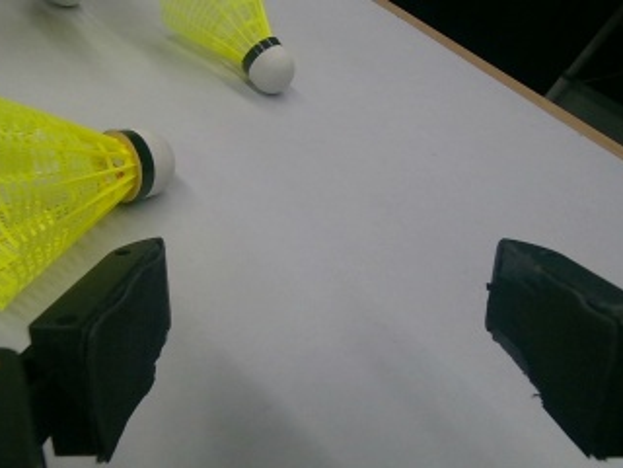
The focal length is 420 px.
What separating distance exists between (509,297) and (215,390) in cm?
8.7

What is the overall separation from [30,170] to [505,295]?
0.428ft

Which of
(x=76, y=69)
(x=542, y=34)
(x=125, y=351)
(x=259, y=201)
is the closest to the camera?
(x=125, y=351)

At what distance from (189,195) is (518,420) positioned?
153 mm

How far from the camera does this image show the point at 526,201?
10.17 inches

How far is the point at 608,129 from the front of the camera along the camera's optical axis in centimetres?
143.4

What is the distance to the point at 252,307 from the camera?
0.15 m

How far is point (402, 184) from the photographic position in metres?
0.23

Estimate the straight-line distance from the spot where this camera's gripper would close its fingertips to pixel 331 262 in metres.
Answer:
0.07

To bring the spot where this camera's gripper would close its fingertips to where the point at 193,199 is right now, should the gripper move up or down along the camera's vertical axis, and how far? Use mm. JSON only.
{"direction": "up", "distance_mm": 23}

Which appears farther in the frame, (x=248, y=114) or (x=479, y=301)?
(x=248, y=114)

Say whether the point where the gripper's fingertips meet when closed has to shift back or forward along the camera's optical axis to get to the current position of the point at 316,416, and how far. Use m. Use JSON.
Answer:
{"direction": "forward", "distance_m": 0.020}

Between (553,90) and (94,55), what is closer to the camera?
(94,55)

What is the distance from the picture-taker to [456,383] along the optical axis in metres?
0.16

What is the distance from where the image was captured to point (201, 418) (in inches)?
4.76

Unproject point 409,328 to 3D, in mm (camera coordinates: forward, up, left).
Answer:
(168, -37, -38)

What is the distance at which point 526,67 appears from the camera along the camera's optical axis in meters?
1.48

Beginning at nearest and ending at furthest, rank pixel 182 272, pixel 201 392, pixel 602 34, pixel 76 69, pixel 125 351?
pixel 125 351 < pixel 201 392 < pixel 182 272 < pixel 76 69 < pixel 602 34

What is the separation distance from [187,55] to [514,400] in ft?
0.80

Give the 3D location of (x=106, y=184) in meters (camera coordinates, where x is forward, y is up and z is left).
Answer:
(0.137, 0.016, 0.068)

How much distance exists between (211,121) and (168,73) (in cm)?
4.6

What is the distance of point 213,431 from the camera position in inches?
4.71

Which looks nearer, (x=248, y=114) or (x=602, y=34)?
(x=248, y=114)

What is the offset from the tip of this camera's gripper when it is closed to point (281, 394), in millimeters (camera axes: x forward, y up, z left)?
(21, -42, 13)

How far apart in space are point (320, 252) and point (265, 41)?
12.8 centimetres

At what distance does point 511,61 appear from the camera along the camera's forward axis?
1500 millimetres

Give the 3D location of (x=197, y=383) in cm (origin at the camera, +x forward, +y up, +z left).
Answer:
(12.7, -4.6, 3.5)
